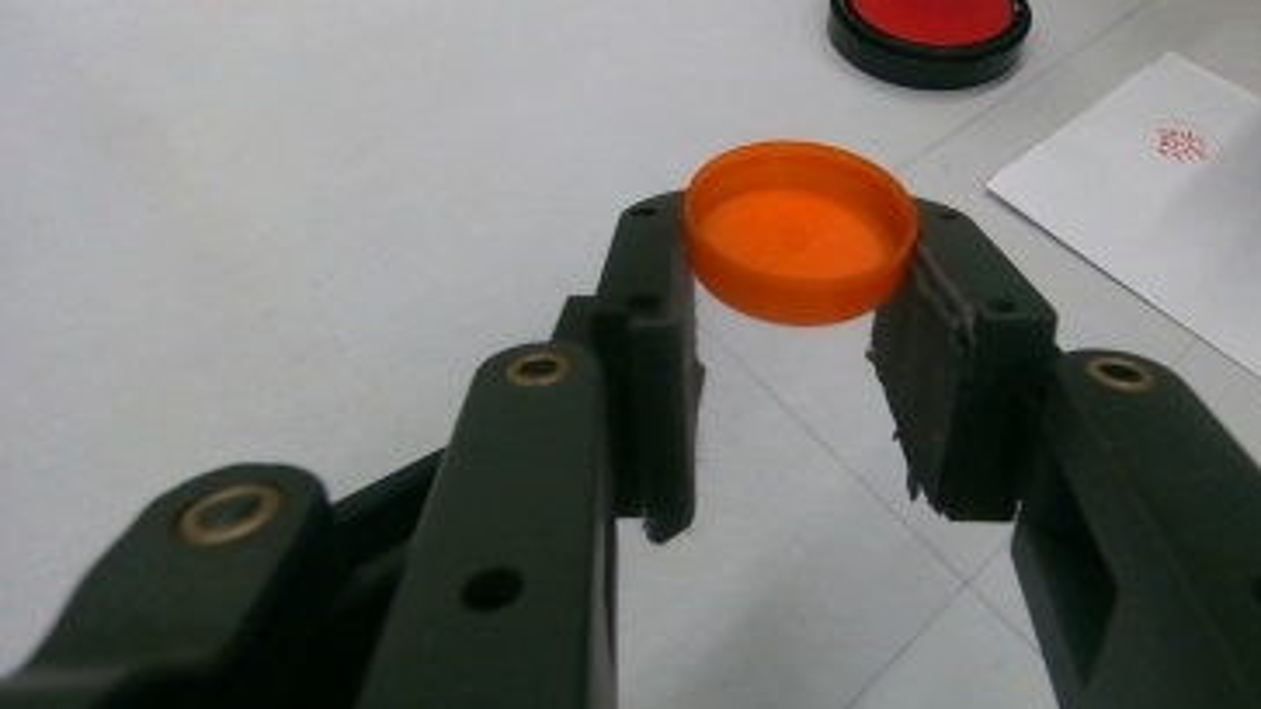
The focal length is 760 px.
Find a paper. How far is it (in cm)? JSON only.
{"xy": [1255, 245], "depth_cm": 21.2}
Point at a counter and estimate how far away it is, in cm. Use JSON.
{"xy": [352, 123], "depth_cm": 23.3}
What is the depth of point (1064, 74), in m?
0.26
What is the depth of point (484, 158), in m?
0.23
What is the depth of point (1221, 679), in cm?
4.4
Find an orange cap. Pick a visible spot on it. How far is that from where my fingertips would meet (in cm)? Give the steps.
Where the fingertips would meet: at (769, 298), depth ≈ 10.8 cm
Orange cap: at (800, 227), depth ≈ 8.4 cm
Ahead = object depth − fingertip depth = 8.4 − 10.8 = -2.4 cm
Right of the fingertips ≈ 0.2 cm
Down from the fingertips ≈ -0.7 cm
Total distance = √(ahead² + right² + down²) = √((-2.4)² + 0.2² + (-0.7)²) = 2.5 cm
